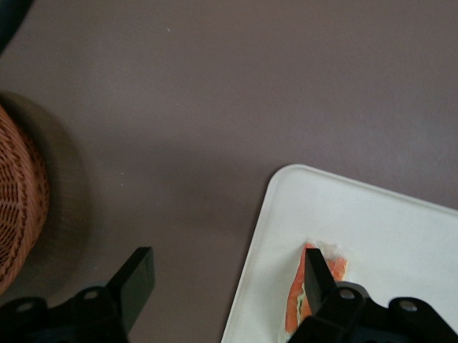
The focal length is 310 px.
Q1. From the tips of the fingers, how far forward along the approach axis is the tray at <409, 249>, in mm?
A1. 168

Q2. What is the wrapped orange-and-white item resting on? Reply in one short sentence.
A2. It is resting on the white tray.

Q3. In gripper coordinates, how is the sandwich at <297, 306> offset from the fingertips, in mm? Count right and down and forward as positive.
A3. [60, 135, 147]

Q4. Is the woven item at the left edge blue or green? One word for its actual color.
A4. Brown

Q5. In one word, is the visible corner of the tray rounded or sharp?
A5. Rounded

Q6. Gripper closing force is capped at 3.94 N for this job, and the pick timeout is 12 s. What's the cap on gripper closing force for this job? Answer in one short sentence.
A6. The gripper closing force is capped at 3.94 N.

